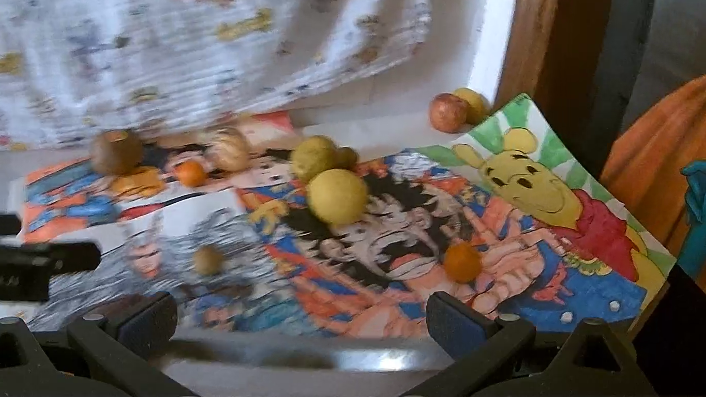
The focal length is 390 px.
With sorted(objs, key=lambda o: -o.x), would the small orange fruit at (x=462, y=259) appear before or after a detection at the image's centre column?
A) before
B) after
A
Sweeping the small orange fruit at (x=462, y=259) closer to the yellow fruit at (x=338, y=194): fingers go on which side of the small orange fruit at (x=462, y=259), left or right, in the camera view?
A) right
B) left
A
